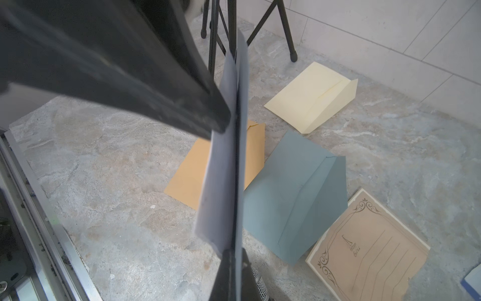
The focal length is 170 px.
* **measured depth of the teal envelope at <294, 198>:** 31.3 centimetres.
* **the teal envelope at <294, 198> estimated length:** 22.3 centimetres.
